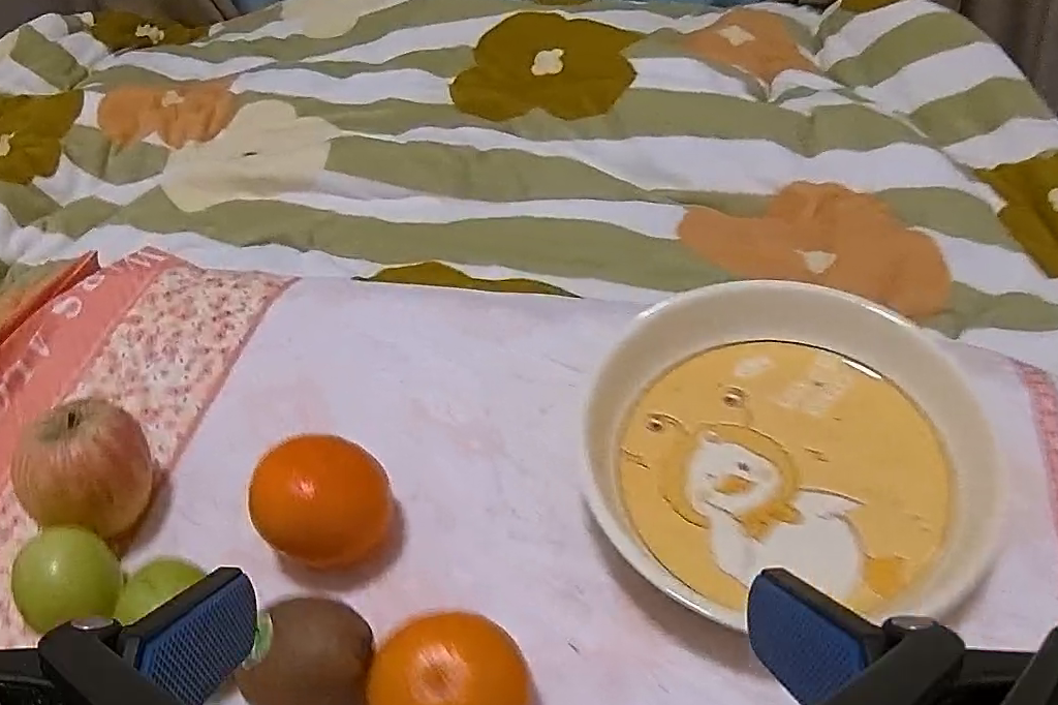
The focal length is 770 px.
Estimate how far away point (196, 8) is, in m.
1.412
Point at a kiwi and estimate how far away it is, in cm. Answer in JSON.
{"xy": [309, 673], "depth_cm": 25.6}
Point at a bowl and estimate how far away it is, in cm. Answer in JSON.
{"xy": [791, 426], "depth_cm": 35.0}
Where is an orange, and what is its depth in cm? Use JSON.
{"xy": [320, 500], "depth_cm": 30.7}
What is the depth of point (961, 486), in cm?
30.7
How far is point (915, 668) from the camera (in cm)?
7.5
